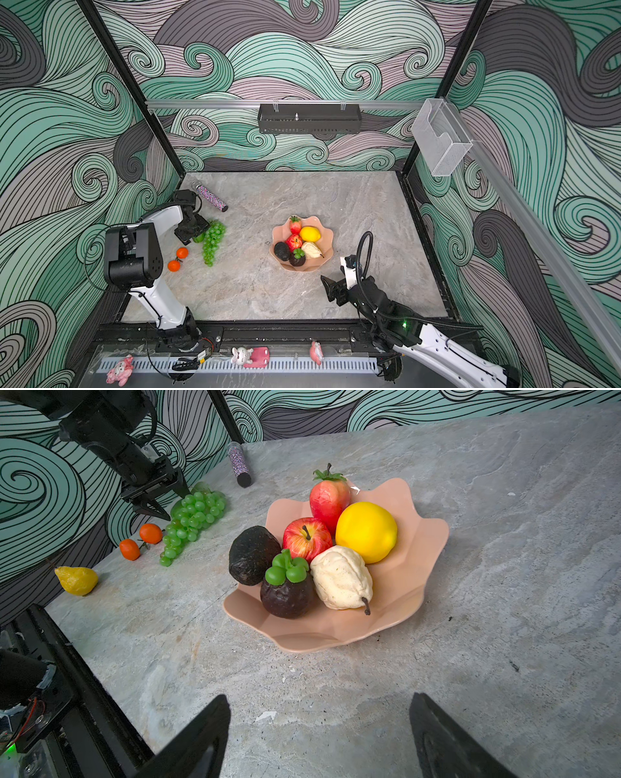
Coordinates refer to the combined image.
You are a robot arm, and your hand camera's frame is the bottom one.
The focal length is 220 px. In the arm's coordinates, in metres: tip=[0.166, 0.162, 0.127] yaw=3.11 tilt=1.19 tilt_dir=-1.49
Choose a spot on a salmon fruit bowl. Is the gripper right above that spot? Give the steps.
Salmon fruit bowl: at (420, 559)
Spot straight below the gripper: (355, 742)
Gap right in the image ≈ 0.089 m
Gap up in the image ≈ 0.140 m
Image right, in the arm's axes = (cos(yaw), sin(yaw)) = (cos(3.11), sin(3.11)) = (-1.000, 0.032)
Image up, in the arm's axes = (-sin(yaw), cos(yaw)) = (-0.032, -1.000)
Move = gap right * image right + gap up * image up = 0.089 * (-1.000, 0.032) + 0.140 * (-0.032, -1.000) = (-0.093, -0.137) m
Target = tip + move = (0.166, 0.162) + (-0.093, -0.137) = (0.073, 0.025) m
Length of the move = sqrt((-0.093)^2 + (-0.137)^2) = 0.166 m
Lined up (within 0.02 m)? 0.166 >= 0.02, so no
